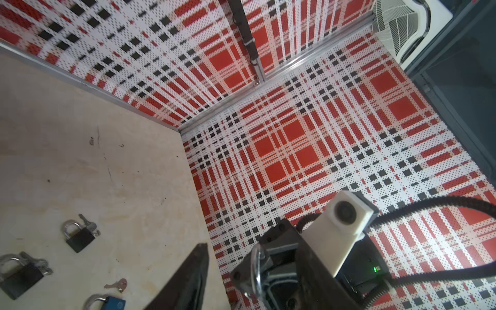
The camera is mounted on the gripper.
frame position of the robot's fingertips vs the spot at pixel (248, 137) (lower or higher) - lower
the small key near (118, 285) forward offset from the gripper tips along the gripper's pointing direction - 0.14 meters
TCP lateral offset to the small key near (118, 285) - 0.26 meters left
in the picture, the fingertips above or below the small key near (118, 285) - above
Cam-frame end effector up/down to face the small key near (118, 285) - down
